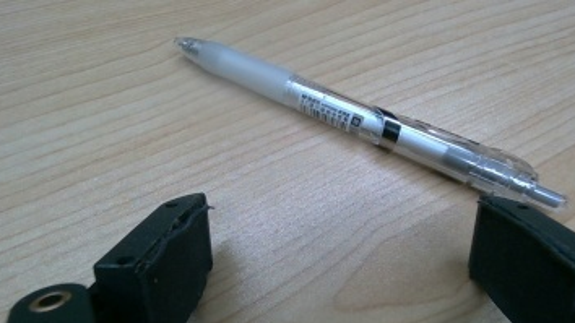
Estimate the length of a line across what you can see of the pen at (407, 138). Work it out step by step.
True span: about 14.6 cm
Edge pixels: (184, 54), (565, 199)
Span in pixels = sqrt((565 - 184)^2 + (199 - 54)^2) = 408 px
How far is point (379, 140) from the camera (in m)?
0.12
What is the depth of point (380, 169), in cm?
12.2
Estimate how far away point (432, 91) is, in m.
0.14
